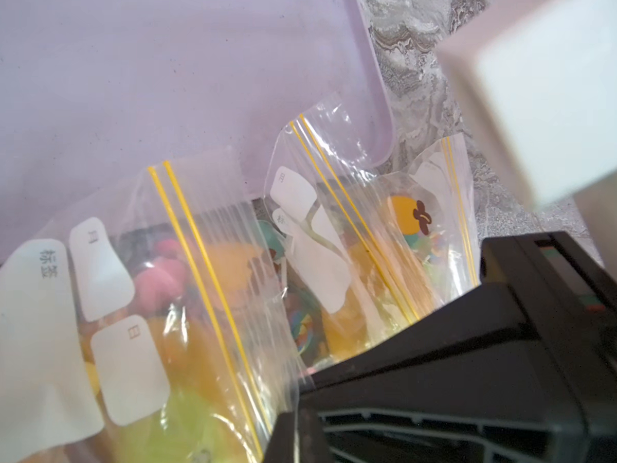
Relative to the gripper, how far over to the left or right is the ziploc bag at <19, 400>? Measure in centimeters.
7 left
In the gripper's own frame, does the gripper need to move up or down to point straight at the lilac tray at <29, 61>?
up
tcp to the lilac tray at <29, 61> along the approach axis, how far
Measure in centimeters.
11
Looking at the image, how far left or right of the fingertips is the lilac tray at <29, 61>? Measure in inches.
5 left
